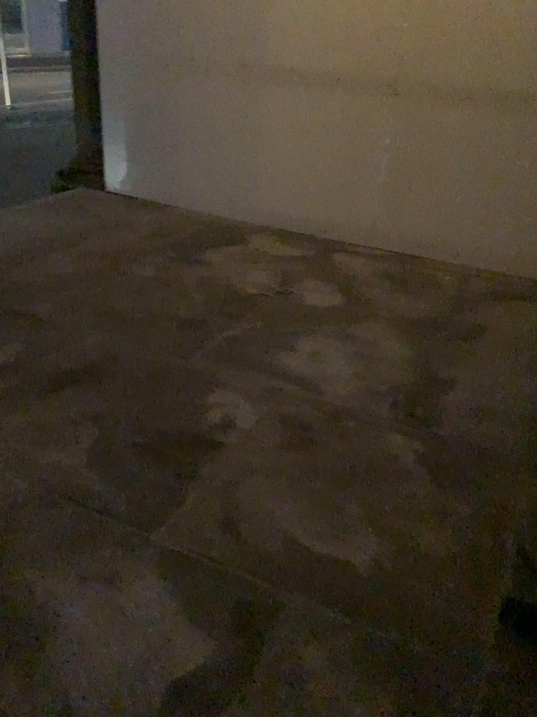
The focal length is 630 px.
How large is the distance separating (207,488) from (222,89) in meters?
3.40

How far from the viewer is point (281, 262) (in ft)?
13.7

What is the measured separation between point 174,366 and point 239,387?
1.11 ft

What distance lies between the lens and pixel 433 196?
14.0 feet

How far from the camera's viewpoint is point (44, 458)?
7.35 feet

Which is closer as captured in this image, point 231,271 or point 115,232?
point 231,271

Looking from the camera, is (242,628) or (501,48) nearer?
(242,628)

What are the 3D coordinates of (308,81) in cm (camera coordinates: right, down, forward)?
(27, -191, 429)

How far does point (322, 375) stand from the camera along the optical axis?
2912mm

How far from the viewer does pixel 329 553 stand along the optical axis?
194cm

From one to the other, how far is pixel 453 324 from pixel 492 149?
4.28 feet

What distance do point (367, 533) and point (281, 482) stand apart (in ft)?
1.17

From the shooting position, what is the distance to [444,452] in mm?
2441

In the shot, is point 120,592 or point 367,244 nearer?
point 120,592

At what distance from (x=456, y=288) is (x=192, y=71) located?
251 centimetres

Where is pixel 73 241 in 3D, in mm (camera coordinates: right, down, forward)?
(-1320, -792, 4242)

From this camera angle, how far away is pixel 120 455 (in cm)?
229

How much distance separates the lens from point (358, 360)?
3.06 meters

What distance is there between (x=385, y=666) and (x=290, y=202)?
12.0 ft

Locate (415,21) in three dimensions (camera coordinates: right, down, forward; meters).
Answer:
(0.91, -2.09, 3.86)

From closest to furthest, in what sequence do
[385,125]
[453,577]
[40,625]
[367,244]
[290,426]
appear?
[40,625] → [453,577] → [290,426] → [385,125] → [367,244]

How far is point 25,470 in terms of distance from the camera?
85.8 inches

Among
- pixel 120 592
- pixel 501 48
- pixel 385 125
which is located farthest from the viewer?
pixel 385 125
